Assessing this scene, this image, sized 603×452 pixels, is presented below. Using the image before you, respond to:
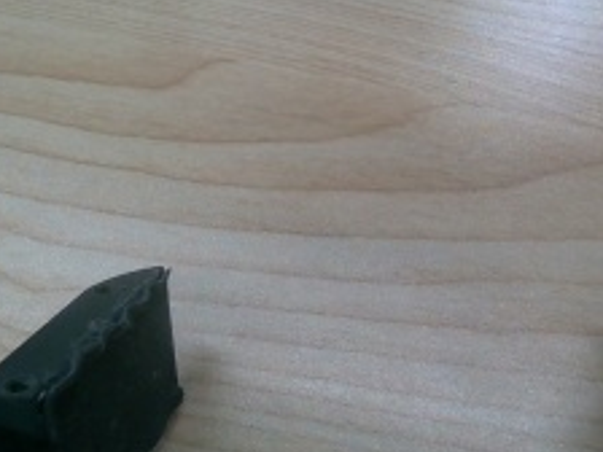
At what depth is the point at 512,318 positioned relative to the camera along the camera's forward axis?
0.339ft

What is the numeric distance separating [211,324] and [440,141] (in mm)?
62

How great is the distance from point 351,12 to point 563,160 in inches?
2.59

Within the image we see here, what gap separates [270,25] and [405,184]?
5.8 centimetres

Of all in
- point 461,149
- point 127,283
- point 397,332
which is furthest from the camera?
point 461,149

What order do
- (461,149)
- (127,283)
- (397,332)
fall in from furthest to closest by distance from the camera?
1. (461,149)
2. (397,332)
3. (127,283)

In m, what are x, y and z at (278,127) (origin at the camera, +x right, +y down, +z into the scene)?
(-0.005, -0.022, 0.133)

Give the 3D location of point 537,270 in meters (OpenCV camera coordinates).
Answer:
(0.045, 0.008, 0.108)

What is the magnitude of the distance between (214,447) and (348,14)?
0.108m

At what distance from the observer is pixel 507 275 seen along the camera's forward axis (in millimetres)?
108

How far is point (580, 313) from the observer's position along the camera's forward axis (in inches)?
4.05

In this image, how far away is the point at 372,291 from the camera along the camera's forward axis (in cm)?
10.9

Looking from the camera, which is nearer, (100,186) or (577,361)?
(577,361)

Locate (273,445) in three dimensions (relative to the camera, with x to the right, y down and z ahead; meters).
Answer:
(-0.005, 0.036, 0.096)

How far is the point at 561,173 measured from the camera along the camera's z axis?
0.119m

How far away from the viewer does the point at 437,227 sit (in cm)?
11.5

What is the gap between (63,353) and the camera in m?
0.067

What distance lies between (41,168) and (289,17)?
6.9 cm

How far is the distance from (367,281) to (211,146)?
4.7 cm

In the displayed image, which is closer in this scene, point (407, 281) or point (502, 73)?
point (407, 281)

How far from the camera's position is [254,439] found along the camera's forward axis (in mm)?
97

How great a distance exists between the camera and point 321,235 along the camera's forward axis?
11.7 centimetres

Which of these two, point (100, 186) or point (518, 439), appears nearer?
point (518, 439)
